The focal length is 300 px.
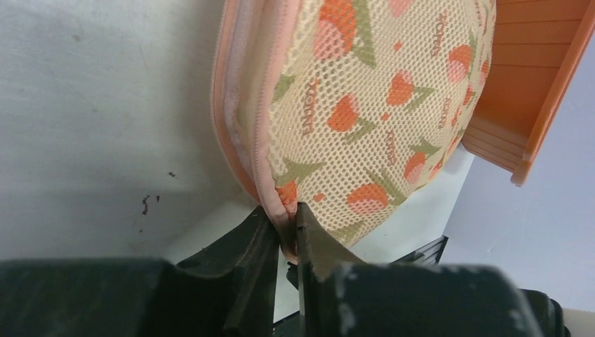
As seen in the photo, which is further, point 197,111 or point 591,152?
point 591,152

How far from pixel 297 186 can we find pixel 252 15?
69 millimetres

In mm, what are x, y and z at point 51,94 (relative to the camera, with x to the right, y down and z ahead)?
(-72, -23, 89)

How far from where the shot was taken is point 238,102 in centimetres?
10.8

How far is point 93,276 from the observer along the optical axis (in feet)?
0.106

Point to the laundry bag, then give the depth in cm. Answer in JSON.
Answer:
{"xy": [365, 105], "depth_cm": 14.7}

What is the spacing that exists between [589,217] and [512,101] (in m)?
0.492

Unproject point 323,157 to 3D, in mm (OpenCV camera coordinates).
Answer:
(13, -7, 143)

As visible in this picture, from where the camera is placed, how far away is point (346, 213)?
0.166m

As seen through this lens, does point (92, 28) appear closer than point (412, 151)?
Yes

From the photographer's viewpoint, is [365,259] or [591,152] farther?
[591,152]

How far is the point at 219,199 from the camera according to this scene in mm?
154

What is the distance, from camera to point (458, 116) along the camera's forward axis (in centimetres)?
20.8

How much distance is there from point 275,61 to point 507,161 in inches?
17.62

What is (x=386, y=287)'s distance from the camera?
0.103 ft

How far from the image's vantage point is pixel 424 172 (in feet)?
0.683

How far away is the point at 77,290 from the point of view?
3.1cm
